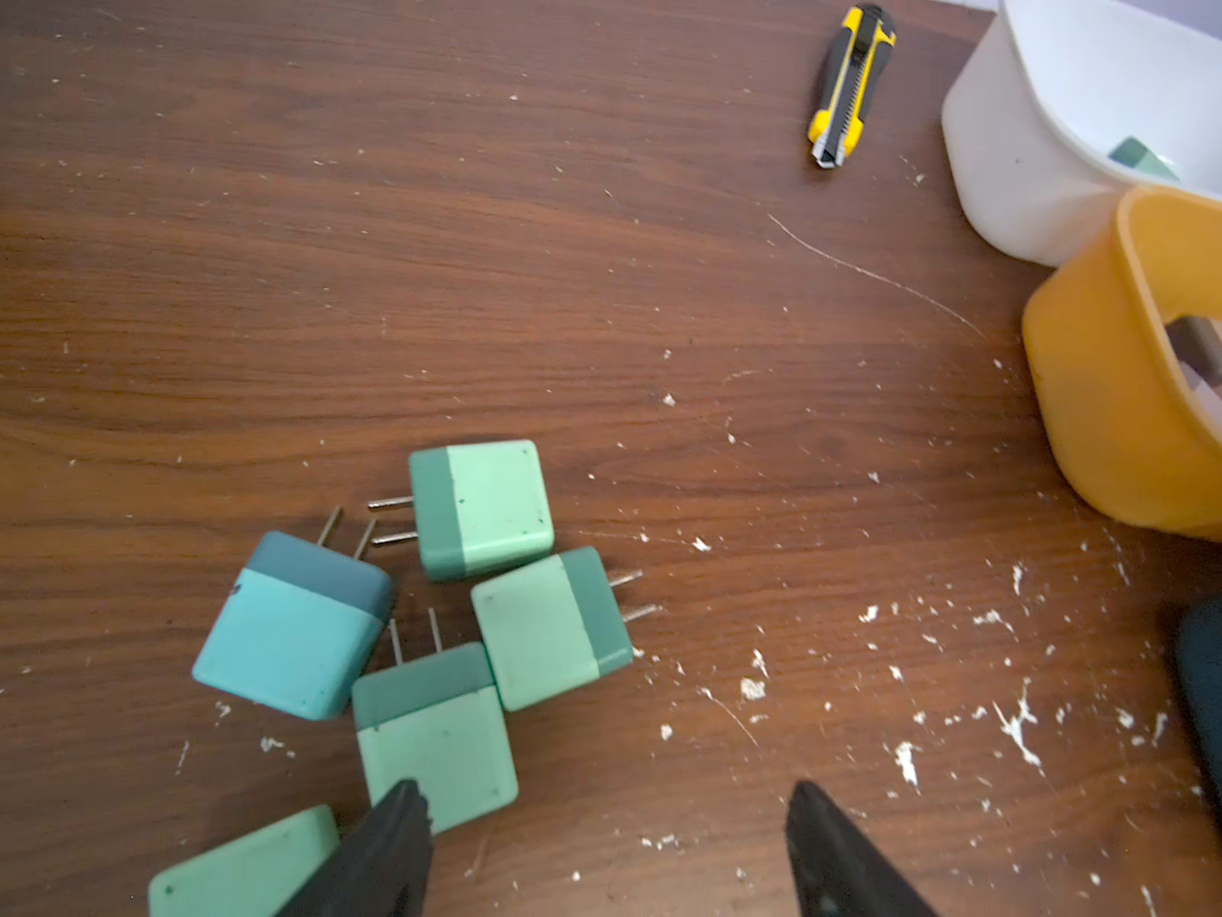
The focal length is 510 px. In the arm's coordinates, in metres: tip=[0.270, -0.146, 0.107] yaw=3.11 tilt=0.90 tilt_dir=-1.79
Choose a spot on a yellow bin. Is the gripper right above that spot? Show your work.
Yellow bin: pixel (1188, 256)
Spot straight below the gripper: (539, 767)
Gap right in the picture ≈ 0.345 m
Gap up in the picture ≈ 0.239 m
Picture right, in the arm's axes = (cos(yaw), sin(yaw)) = (cos(3.11), sin(3.11)) = (-1.000, 0.032)
Picture up, in the arm's axes = (-sin(yaw), cos(yaw)) = (-0.032, -1.000)
Move = gap right × picture right + gap up × picture up = 0.345 × (-1.000, 0.032) + 0.239 × (-0.032, -1.000) = (-0.353, -0.228) m
Goal = tip + move = (0.270, -0.146) + (-0.353, -0.228) = (-0.083, -0.374) m
Distance to move = √((-0.353)² + (-0.228)²) = 0.420 m
Lined up (within 0.02 m)? 0.420 ≥ 0.02, so no
